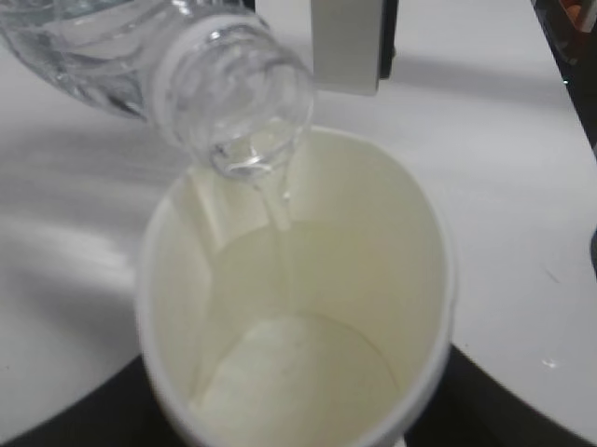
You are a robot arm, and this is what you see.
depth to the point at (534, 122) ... 334 millimetres.
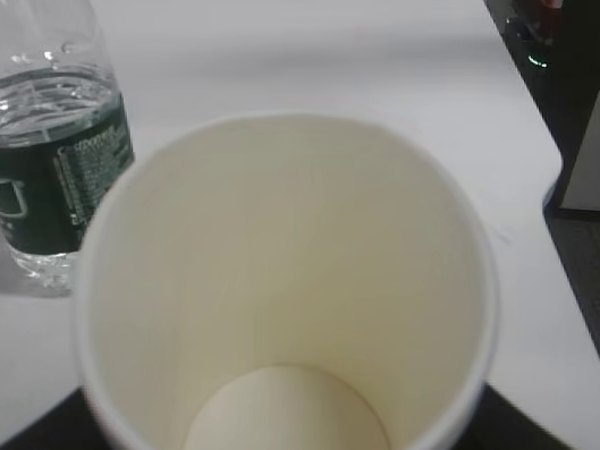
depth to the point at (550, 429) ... 199 millimetres.
